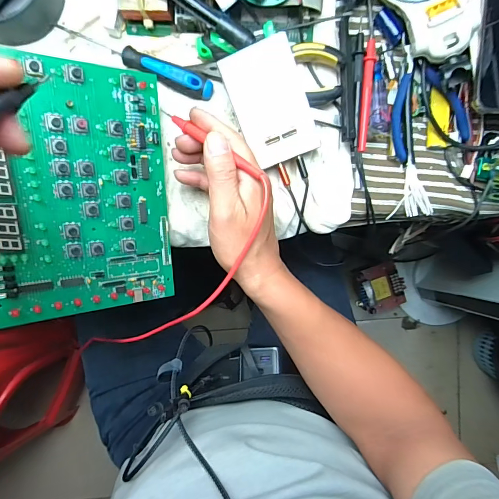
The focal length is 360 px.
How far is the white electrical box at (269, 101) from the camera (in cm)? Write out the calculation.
Edge pixels: (249, 46), (291, 159)
Physical size ≈ 11.6 cm
Size in pixels = √((291 − 249)² + (159 − 46)²) = 121 px
Distance = focal length × physical size / size in pixels = 360 × 11.6 / 121 = 34.5 cm
